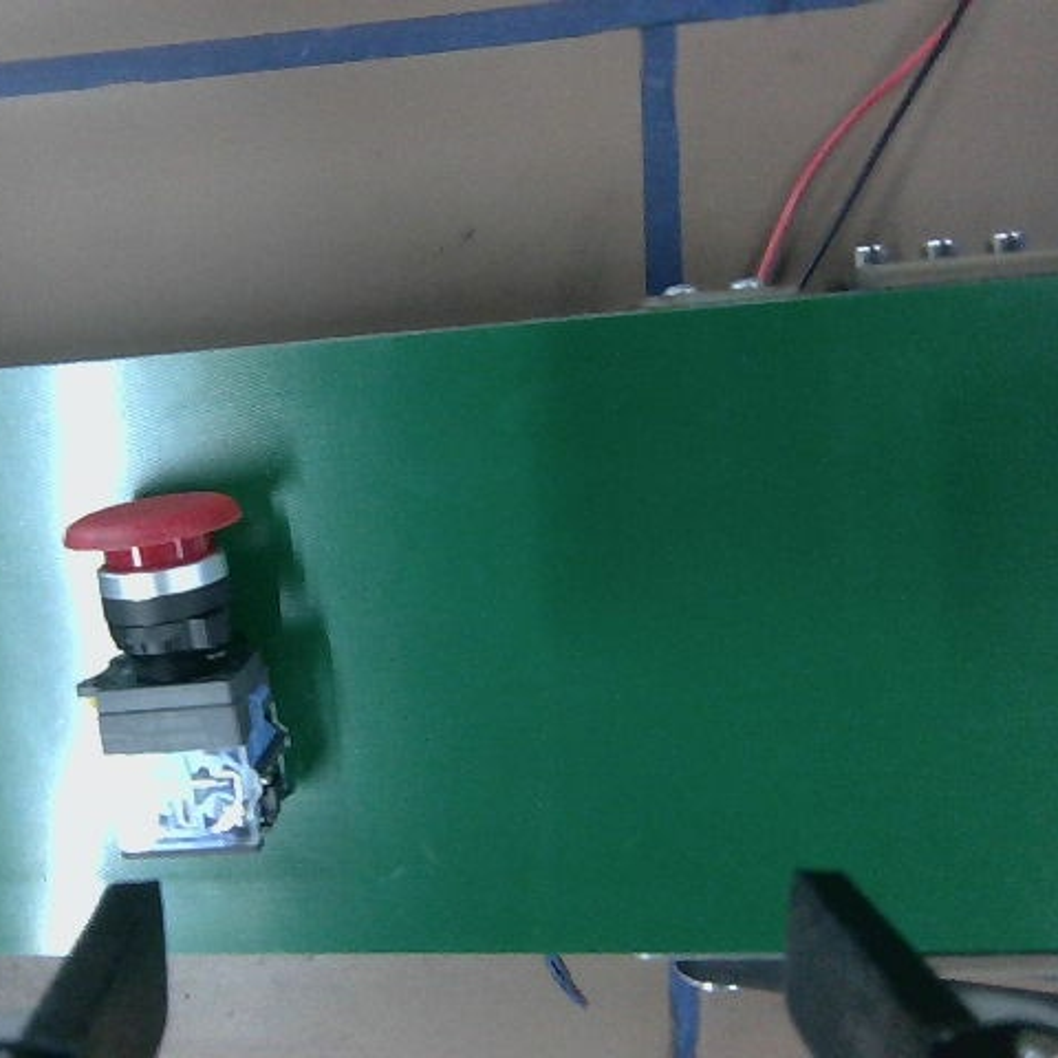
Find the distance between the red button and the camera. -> 0.222 metres
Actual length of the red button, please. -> 0.035 metres
